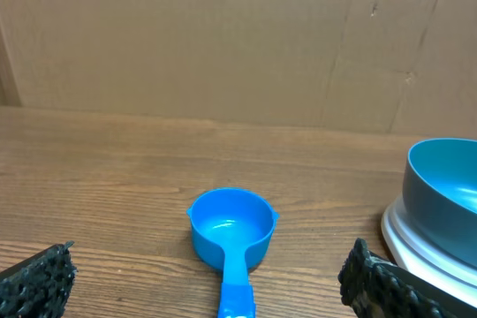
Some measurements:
Drag the light blue bowl at column 449, row 181 horizontally toward the nearest side edge of the frame. Which of its sides is at the front, left or right?
Right.

If the white scale at column 443, row 270 must leave the photo by the nearest side, which way does it travel, left or right?
Right.

